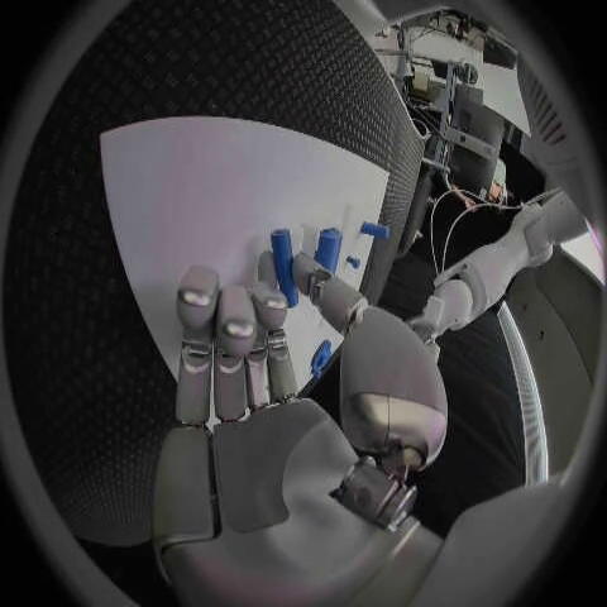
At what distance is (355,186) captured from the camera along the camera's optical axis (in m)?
0.203

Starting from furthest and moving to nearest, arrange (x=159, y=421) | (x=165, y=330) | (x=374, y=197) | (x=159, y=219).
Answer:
1. (x=374, y=197)
2. (x=159, y=421)
3. (x=165, y=330)
4. (x=159, y=219)

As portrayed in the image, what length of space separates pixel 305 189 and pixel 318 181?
0.060ft

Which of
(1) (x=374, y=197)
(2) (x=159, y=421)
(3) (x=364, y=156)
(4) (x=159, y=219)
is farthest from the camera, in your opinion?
(1) (x=374, y=197)

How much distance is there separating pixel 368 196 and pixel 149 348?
1.029ft

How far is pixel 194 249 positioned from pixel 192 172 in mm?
38

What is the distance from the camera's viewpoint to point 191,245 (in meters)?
0.092

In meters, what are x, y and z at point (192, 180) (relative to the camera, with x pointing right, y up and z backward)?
(-0.060, 0.056, -0.076)

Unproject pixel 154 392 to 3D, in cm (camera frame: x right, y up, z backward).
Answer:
(-12.3, -6.1, -10.7)

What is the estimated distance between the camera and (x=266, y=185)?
114mm

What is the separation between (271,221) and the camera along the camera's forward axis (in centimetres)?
13.2

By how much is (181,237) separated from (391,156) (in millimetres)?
368

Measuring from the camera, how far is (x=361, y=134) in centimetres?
17.0

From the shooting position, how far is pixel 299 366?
1.022ft

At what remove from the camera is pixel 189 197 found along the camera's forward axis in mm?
79

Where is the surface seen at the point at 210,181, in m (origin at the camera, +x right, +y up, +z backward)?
(-0.053, 0.058, -0.084)

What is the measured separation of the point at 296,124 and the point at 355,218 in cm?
15.5

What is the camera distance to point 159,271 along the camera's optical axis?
0.265 feet

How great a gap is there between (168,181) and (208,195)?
25 millimetres

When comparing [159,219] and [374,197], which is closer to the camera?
[159,219]

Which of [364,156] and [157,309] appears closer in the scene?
[157,309]

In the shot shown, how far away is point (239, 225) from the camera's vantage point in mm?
113

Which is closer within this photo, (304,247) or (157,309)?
(157,309)
